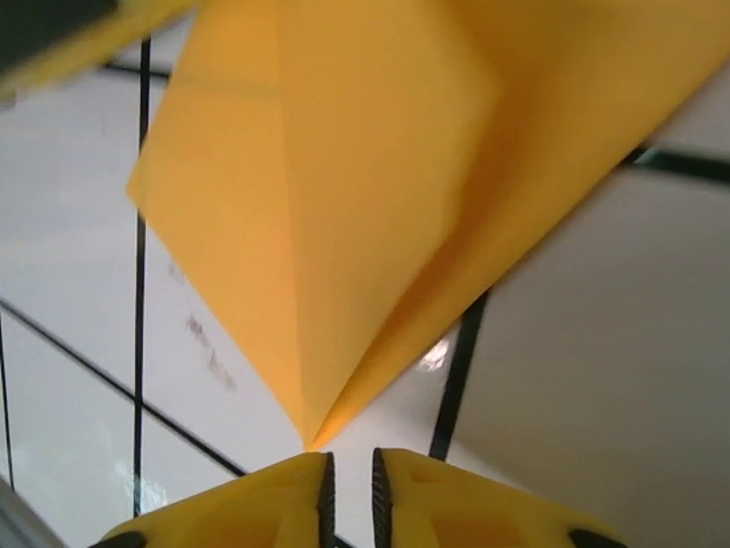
Looking through the camera, the surface at (285, 215) is about 0.117 m away.
The camera is separated from the surface at (515, 400) by 0.096 m.
From the viewpoint of this photo, the surface at (539, 329) is 0.091 m away.
Measured from the camera, the surface at (353, 199) is 0.106 m away.
The depth of the surface at (619, 234) is 0.082 m.
The surface at (131, 175) lies at roughly 0.147 m from the camera.
